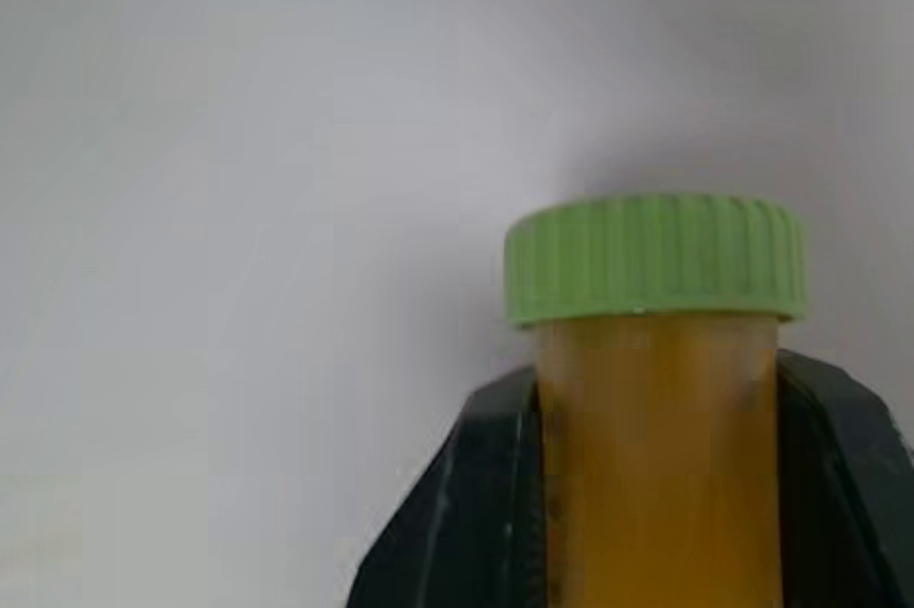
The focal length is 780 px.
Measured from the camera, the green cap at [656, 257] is 8 cm away.
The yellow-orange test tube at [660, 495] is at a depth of 8 cm.
